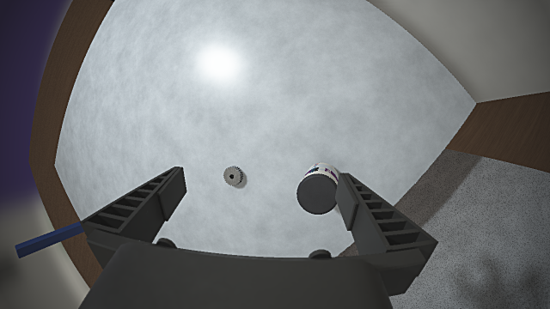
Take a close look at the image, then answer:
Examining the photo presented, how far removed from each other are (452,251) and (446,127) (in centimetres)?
29.4

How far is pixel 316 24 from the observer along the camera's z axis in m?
0.411

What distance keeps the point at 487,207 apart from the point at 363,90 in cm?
42.6

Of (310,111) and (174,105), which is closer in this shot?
(310,111)

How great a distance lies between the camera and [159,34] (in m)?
0.517

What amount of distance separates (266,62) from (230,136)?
0.597 ft

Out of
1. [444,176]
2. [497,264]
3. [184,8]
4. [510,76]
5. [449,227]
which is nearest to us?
[510,76]

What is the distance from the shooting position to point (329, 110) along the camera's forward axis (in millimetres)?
427

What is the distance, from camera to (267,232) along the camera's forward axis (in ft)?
1.612

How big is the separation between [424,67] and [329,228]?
0.398 meters

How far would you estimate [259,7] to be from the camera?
0.437 meters

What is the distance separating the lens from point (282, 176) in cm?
46.7

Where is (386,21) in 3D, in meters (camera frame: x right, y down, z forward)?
(0.234, -0.279, 0.371)

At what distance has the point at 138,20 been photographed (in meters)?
0.536

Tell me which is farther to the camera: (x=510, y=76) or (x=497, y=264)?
(x=497, y=264)

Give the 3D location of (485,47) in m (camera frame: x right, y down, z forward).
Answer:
(0.345, -0.176, 0.219)

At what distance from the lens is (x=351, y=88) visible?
0.411 metres
